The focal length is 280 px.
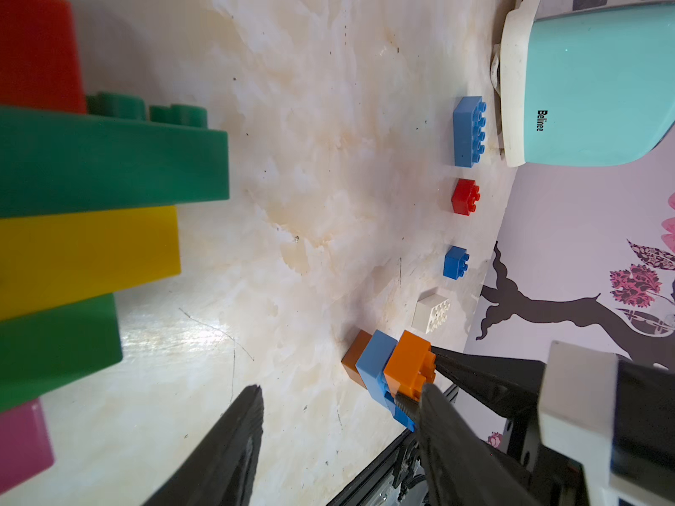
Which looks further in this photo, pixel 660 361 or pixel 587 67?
pixel 660 361

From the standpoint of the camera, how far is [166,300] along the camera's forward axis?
0.356 ft

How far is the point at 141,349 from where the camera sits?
106 mm

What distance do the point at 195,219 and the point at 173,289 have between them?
2.7 cm

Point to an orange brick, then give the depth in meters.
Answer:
[409,367], 0.188 meters

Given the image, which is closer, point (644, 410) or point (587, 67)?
point (644, 410)

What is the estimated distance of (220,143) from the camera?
0.079 m

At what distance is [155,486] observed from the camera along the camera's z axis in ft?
0.413

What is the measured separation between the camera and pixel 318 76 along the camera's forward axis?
0.450 ft

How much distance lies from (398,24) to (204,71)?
14.1 centimetres

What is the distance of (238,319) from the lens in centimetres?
13.8

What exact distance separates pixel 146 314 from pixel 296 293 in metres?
0.077

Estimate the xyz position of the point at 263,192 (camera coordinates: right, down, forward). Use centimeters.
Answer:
(-3.4, -2.6, 12.9)

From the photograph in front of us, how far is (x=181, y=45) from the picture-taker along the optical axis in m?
0.090

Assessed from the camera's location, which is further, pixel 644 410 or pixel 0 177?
pixel 644 410

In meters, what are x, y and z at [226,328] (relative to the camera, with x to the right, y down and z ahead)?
(-0.052, 0.033, 0.134)

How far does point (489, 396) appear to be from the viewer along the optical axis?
0.197 m

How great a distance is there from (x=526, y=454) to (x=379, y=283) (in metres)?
0.138
